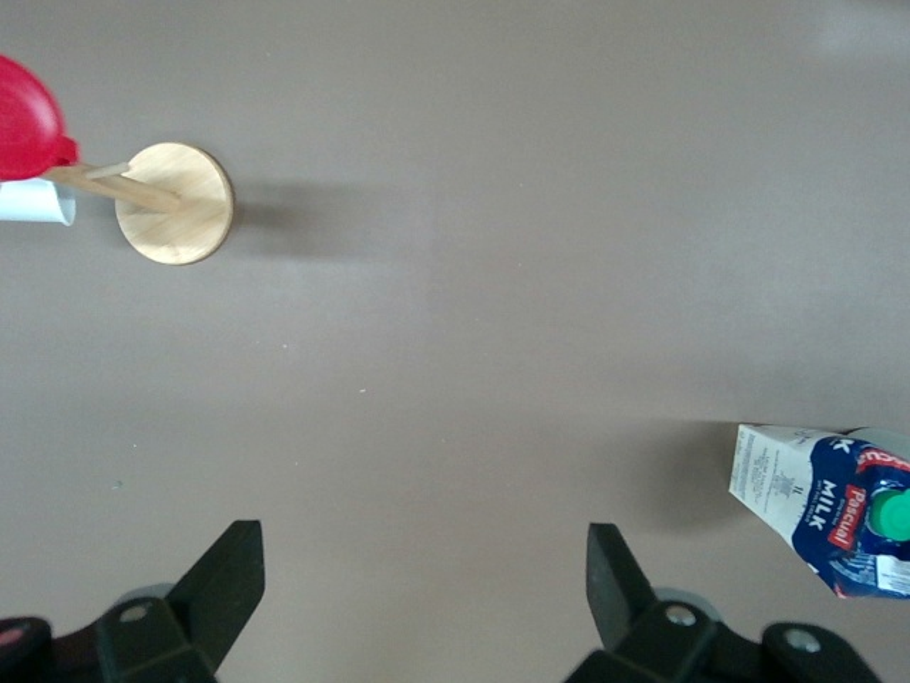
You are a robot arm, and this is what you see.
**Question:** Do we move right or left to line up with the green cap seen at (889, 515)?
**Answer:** right

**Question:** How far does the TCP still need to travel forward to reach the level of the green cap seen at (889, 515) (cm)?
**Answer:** 19.2

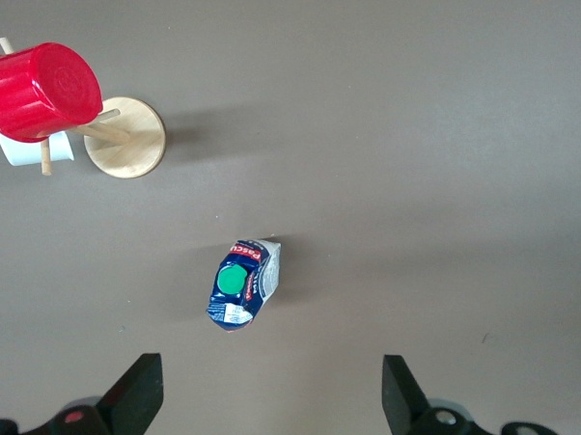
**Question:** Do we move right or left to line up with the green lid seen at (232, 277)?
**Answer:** left

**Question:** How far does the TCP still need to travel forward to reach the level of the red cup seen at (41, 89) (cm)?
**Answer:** 14.1

